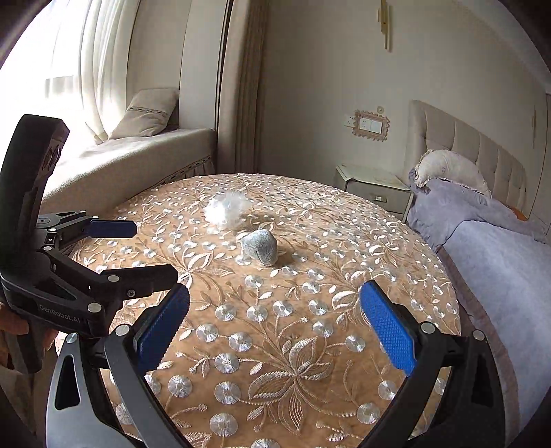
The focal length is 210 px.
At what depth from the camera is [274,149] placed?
4.749 feet

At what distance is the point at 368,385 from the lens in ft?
0.51

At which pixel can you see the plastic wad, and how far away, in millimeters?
[225,209], 358 millimeters

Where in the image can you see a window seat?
(120,165)

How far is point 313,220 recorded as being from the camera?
17.80 inches

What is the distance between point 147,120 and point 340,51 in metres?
1.31

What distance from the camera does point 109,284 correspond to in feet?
0.27

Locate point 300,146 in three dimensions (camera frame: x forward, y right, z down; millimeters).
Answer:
(1425, 184, -565)

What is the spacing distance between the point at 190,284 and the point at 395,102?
5.382 feet

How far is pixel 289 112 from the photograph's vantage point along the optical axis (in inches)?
51.34

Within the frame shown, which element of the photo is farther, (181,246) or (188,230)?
(188,230)

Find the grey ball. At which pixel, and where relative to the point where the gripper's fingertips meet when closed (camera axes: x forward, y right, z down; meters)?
[259, 246], offset (0.162, -0.023, -0.009)

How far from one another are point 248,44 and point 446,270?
148.0 cm

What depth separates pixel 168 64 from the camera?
88.6cm

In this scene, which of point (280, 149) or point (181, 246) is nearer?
point (181, 246)

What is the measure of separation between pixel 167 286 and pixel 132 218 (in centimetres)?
37.4

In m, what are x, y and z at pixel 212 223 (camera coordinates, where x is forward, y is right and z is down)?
(0.373, -0.112, -0.005)

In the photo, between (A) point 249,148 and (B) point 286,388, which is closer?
(B) point 286,388

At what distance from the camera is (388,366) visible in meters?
0.17

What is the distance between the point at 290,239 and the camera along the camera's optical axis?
379mm

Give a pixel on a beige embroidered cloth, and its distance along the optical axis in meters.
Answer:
(310, 344), 0.203 meters
